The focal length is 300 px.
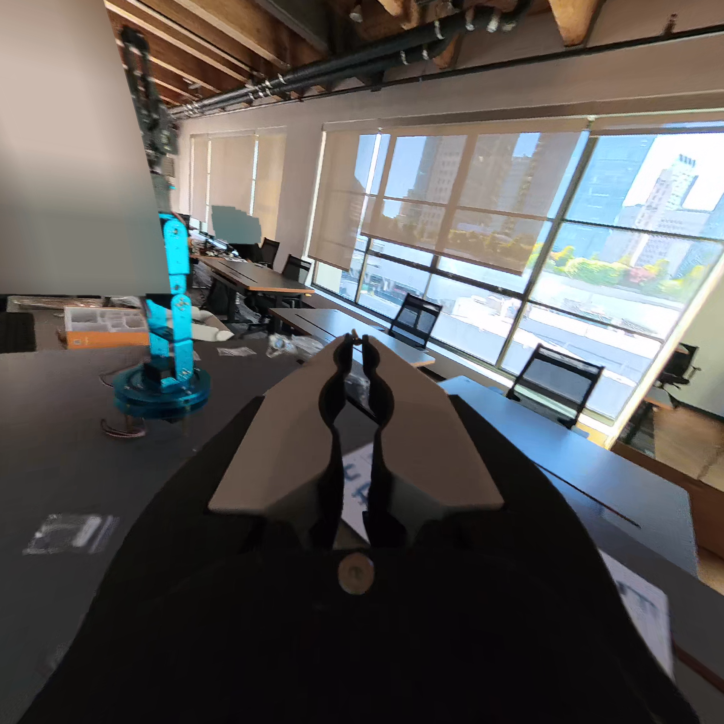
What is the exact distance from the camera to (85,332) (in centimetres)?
119.7

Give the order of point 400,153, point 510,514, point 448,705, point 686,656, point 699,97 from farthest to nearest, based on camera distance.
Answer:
point 400,153
point 699,97
point 686,656
point 510,514
point 448,705

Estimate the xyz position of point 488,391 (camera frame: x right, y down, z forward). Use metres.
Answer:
(0.843, 0.197, 2.025)

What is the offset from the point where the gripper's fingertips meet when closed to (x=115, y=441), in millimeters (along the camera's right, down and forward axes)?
(-336, 122, 263)

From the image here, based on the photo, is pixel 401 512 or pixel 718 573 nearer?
pixel 401 512

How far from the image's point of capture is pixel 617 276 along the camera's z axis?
2725mm

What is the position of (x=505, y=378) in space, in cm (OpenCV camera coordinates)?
(161.7, 18.9, 341.5)

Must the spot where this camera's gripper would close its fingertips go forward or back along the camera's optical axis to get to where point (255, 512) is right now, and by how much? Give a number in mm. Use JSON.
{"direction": "back", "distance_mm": 90}

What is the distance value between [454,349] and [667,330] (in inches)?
75.35

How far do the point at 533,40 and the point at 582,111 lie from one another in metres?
0.823

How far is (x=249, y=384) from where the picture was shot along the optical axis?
0.631 metres

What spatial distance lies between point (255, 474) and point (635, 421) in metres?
3.345

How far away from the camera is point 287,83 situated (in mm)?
3975

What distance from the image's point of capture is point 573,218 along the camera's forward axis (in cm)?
288.4

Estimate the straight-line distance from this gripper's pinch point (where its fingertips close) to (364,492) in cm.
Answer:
34.2

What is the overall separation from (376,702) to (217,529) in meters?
0.039

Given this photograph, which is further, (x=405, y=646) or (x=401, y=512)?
(x=401, y=512)

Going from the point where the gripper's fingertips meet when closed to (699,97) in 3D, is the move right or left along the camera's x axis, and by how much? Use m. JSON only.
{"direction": "right", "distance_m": 2.318}

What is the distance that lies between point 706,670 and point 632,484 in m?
1.384

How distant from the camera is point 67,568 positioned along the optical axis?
0.274 metres

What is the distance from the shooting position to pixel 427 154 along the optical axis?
378.8cm

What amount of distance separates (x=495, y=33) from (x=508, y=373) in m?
3.300

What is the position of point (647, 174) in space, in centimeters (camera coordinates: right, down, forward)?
(234.8, -154.1, 250.0)

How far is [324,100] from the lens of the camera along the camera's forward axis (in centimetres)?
450.7

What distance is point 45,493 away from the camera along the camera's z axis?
330 mm

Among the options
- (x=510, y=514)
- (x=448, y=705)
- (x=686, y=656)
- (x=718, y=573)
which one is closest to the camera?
(x=448, y=705)

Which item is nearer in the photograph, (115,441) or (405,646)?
(405,646)
